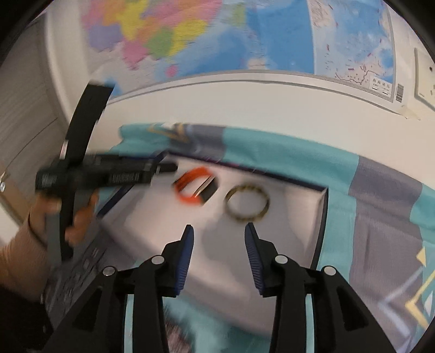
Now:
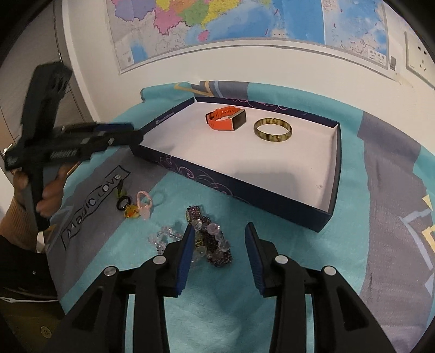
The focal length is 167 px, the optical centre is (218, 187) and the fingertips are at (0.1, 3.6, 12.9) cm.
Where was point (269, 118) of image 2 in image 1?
[244, 185]
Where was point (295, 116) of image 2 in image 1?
[274, 179]
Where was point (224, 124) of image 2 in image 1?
[192, 196]
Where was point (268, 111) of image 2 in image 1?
[243, 174]
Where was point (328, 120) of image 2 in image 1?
[314, 185]
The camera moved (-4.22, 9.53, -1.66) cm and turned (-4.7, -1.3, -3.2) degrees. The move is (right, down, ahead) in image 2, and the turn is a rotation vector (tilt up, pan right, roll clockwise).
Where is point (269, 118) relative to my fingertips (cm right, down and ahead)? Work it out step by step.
In image 1: (244, 185)
Lens distortion: too large to triangulate
Depth by eye ≈ 25.5 cm
Right of the camera ≈ 8.7 cm
Down from the camera ≈ -11.7 cm
Offset = (right, down, depth) - fingertips = (8.7, -11.7, 25.5) - (0.1, 3.6, 12.9) = (8.6, -15.3, 12.6) cm
Between the fingers? no
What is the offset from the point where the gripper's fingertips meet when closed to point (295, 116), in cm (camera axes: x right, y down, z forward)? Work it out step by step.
In image 1: (274, 179)
Lens distortion: too large to triangulate
Depth by eye ≈ 23.9 cm
Right of the camera ≈ 12.8 cm
Down from the camera ≈ -11.9 cm
Offset = (right, down, depth) - fingertips = (12.8, -11.9, 23.9) - (0.1, 3.6, 12.9) = (12.7, -15.5, 11.0) cm
Between the fingers? no
